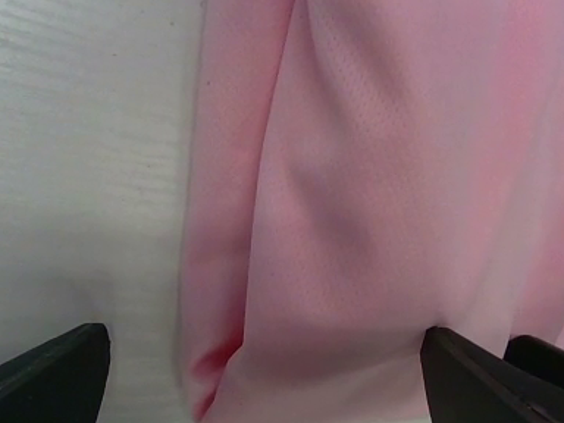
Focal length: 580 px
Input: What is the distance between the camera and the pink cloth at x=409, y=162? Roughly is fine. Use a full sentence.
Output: Looking through the camera, the pink cloth at x=409, y=162 is about 13 cm away.
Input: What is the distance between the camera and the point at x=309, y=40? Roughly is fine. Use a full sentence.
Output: Looking through the camera, the point at x=309, y=40 is about 13 cm away.
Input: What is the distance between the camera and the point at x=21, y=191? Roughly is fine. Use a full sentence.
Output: Looking through the camera, the point at x=21, y=191 is about 14 cm away.
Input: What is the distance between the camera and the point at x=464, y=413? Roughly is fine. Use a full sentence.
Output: Looking through the camera, the point at x=464, y=413 is about 11 cm away.
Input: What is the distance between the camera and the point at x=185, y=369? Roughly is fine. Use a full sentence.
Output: Looking through the camera, the point at x=185, y=369 is about 16 cm away.
